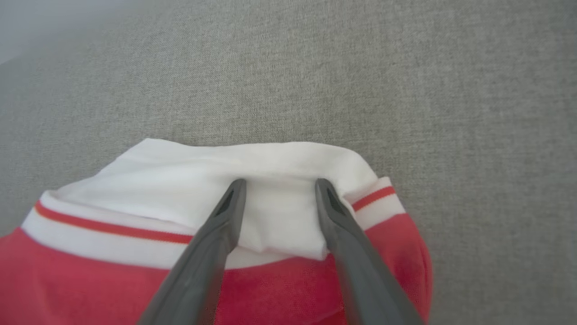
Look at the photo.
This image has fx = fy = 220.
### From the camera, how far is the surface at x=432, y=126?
Its depth is about 92 mm.

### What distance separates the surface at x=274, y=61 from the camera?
It's 120 mm away.

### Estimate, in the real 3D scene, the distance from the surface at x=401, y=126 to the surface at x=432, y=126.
approx 12 mm

